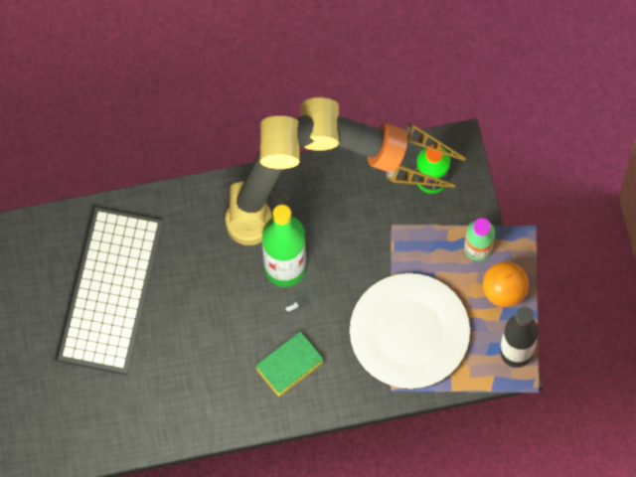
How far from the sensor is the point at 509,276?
481.3cm

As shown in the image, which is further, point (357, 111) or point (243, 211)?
point (357, 111)

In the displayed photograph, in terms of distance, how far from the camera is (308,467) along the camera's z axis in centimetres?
545.6

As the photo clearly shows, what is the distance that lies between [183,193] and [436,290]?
1.664ft

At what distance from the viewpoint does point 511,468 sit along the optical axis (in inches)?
214.66

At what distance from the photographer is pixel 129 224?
16.120 feet

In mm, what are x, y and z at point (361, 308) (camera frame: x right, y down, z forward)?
(79, 128, 4860)

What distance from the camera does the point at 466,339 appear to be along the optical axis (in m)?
4.838

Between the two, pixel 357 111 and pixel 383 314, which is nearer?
pixel 383 314

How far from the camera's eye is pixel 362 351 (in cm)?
483.4

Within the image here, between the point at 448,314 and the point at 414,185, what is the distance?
26.2 centimetres

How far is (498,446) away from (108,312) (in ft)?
3.316

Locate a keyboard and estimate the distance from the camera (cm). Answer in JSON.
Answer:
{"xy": [110, 291], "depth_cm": 487.2}

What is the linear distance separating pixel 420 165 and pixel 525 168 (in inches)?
33.14

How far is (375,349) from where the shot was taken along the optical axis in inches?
190.66

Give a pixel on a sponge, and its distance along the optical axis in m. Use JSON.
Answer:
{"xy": [289, 364], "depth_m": 4.814}

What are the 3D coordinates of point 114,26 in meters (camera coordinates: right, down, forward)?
(-0.441, -0.460, 5.774)

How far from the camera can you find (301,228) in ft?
15.487

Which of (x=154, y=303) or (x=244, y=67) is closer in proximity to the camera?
(x=154, y=303)
